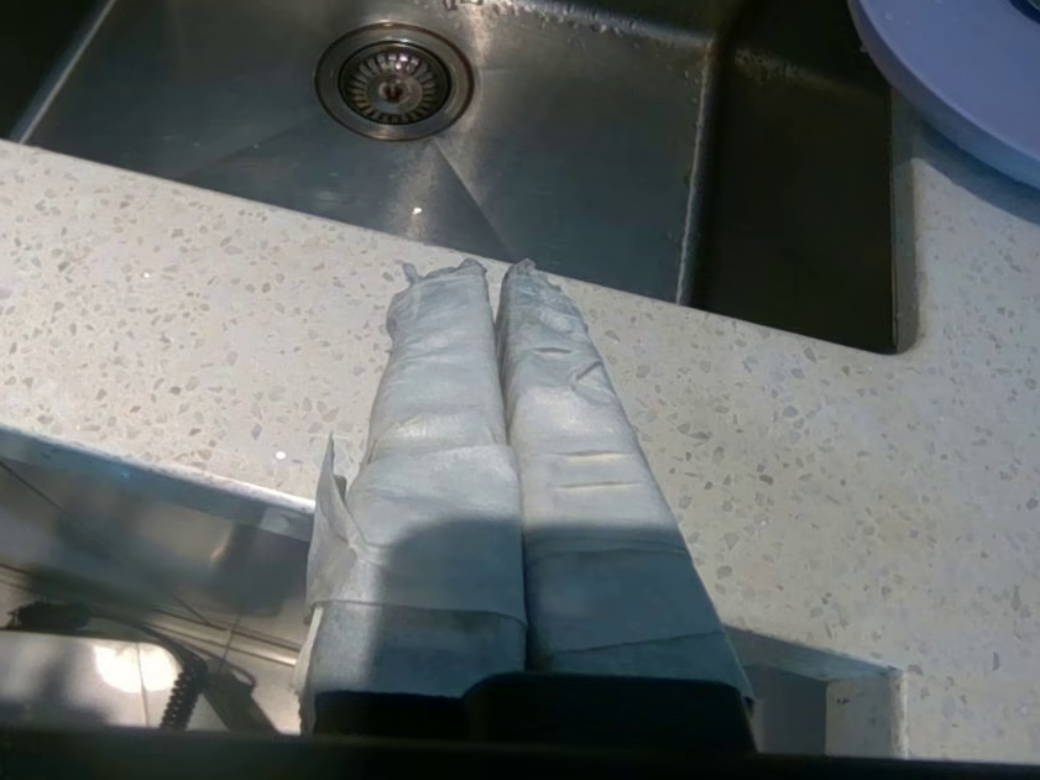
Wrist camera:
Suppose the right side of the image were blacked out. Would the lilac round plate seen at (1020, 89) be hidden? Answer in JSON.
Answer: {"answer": "yes"}
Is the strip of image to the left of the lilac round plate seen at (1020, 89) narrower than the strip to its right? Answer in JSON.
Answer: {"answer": "no"}
